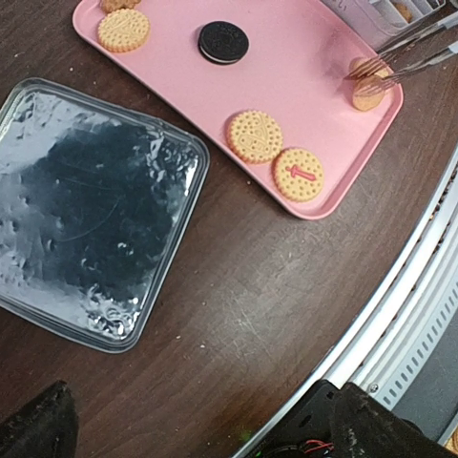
1. If the camera image were mistakenly flipped horizontally, would the tan cookie at 362,93 appear to the right or left of the gripper?
Left
2. One statement says the shallow foil tray at 78,210 is right of the image centre; another says it is left. Which should be accepted, the first or the second?
The second
